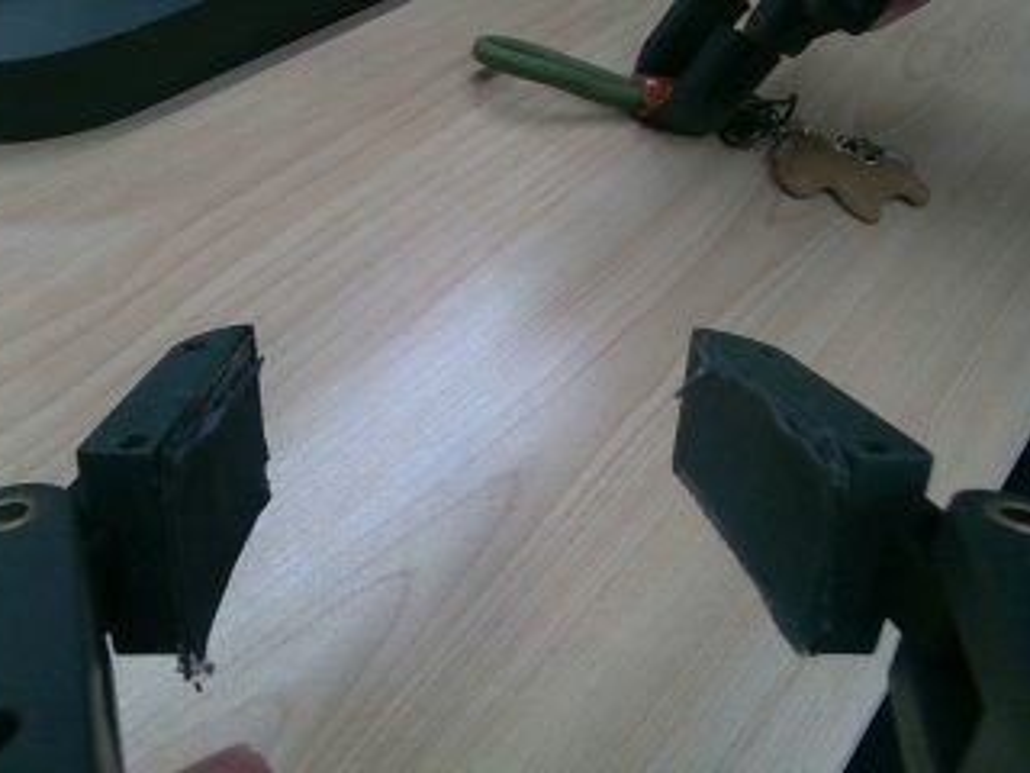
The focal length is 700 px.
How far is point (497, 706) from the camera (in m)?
0.158
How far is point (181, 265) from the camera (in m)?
0.214
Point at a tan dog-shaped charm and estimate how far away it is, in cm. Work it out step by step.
Position in the image: (848, 169)
Edges: (779, 148), (923, 203)
Size in pixels = √((923 - 779)² + (203 - 148)²) = 154 px
True size ≈ 5.6 cm
Depth = focal length · true size / size in pixels = 700 · 5.6 / 154 = 25.5 cm
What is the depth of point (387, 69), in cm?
27.3
